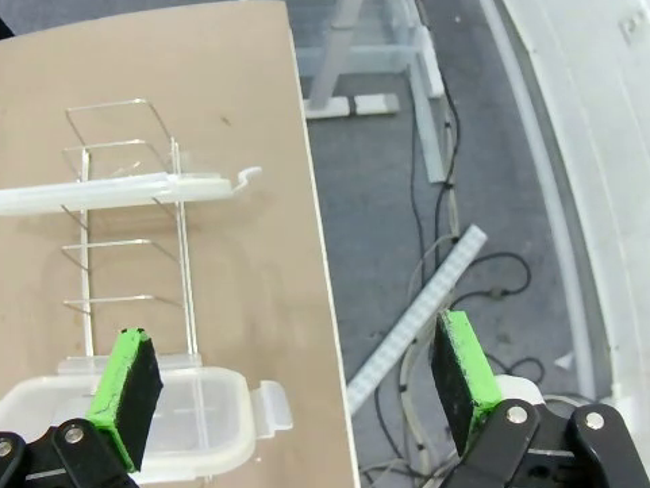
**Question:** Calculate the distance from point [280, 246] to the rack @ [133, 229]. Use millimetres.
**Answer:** 132 millimetres

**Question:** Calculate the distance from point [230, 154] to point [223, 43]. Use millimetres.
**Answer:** 123 millimetres

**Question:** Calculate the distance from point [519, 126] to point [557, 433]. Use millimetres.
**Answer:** 1640 millimetres

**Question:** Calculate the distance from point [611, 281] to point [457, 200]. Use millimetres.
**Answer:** 553 millimetres

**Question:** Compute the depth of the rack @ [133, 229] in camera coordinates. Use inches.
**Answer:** 16.2 inches

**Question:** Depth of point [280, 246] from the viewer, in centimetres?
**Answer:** 42.8 centimetres

